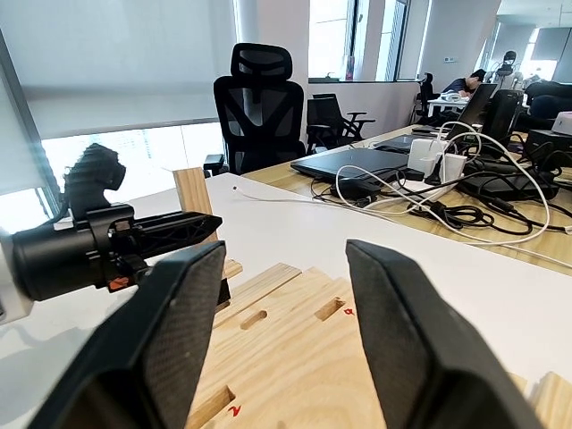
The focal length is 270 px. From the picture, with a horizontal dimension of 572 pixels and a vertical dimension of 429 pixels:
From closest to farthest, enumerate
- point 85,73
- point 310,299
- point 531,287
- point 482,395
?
1. point 482,395
2. point 310,299
3. point 531,287
4. point 85,73

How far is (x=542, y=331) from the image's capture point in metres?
0.276

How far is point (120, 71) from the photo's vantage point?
4.262 feet

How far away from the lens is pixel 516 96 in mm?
864

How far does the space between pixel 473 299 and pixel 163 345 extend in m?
0.360

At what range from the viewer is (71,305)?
309mm

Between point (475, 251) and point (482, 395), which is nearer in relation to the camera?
point (482, 395)

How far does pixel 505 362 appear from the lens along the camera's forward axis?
0.806 ft

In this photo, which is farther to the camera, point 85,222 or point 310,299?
point 310,299

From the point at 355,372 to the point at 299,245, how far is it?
0.755ft

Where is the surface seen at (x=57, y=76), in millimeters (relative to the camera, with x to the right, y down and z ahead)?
(-964, -653, 1138)

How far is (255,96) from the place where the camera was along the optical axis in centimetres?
149.8

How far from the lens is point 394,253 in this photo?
81 millimetres

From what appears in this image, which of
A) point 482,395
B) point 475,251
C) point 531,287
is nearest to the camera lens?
point 482,395

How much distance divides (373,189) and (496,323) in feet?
1.150

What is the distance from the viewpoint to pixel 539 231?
0.470 meters

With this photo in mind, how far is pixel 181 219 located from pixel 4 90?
4.490 feet

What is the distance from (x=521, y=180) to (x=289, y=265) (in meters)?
0.625

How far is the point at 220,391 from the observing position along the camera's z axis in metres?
0.200

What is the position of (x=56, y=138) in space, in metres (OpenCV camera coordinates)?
(-1.023, -0.410, 1.210)

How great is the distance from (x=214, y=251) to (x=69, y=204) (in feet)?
0.520

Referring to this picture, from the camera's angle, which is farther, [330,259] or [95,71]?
[95,71]

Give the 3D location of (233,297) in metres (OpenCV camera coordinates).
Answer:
(-0.057, 0.073, 0.296)
